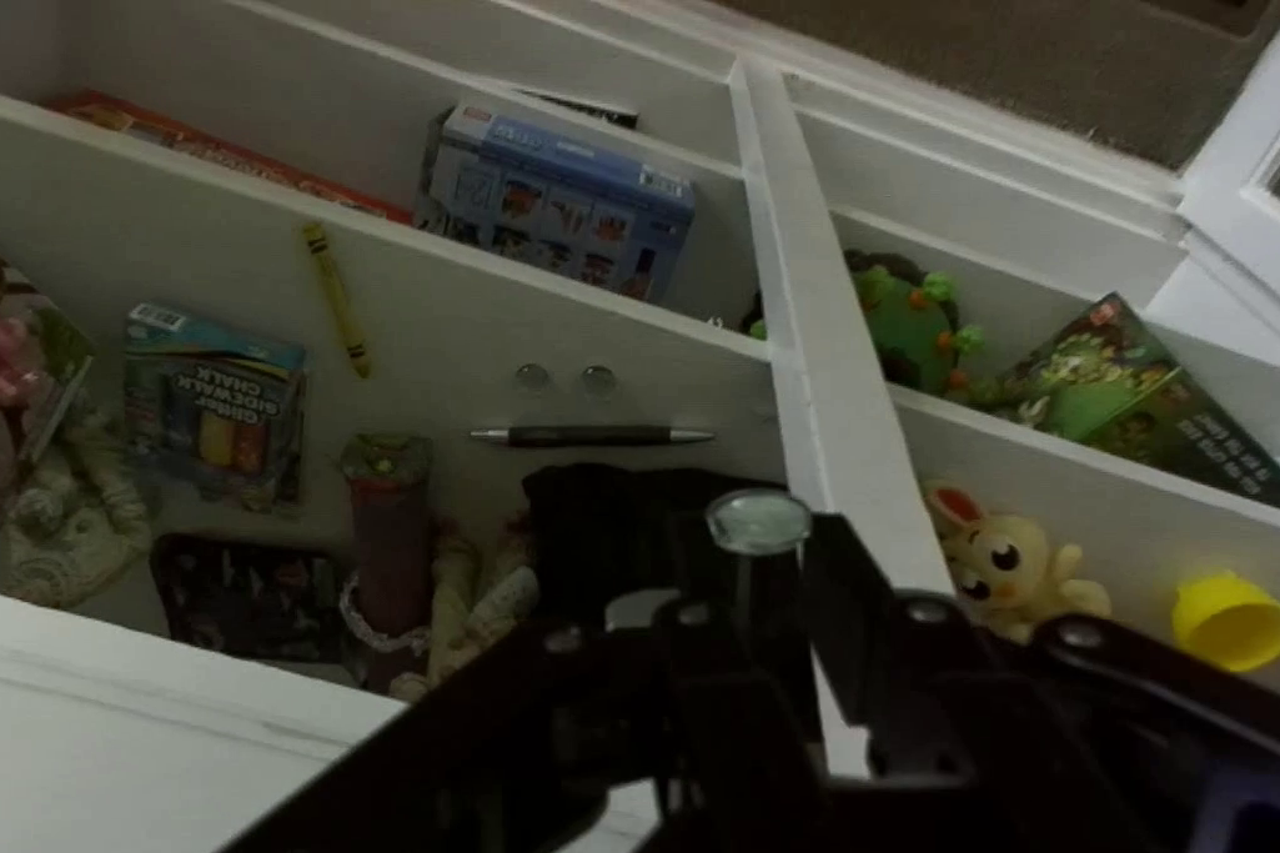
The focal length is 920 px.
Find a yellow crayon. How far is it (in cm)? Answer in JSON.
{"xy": [316, 239], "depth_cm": 45.4}
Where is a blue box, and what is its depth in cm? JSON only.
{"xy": [548, 201], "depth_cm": 66.9}
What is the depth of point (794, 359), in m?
0.44
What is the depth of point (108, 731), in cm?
16.8
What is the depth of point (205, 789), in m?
0.16
